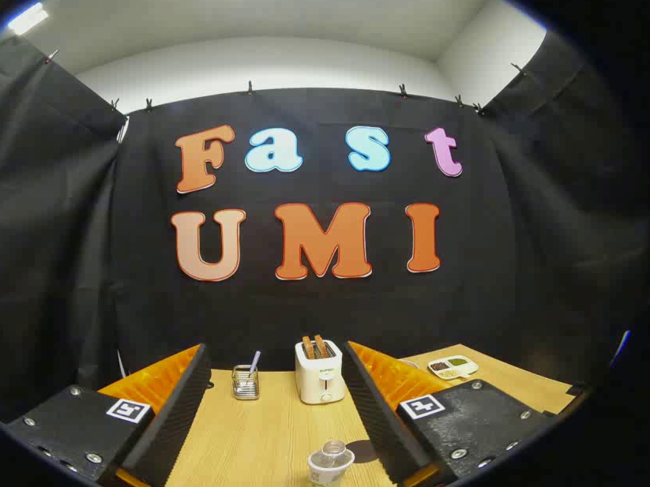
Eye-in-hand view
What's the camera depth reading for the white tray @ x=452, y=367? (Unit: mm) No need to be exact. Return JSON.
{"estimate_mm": 696}

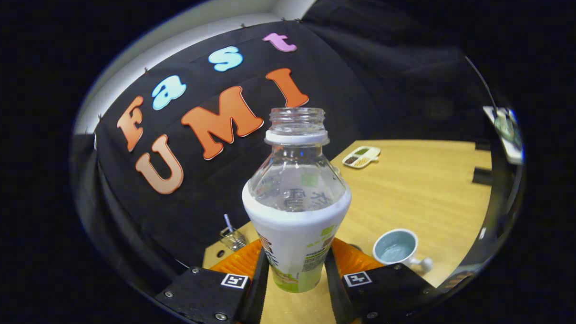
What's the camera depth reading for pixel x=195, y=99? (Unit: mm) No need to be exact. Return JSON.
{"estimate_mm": 618}

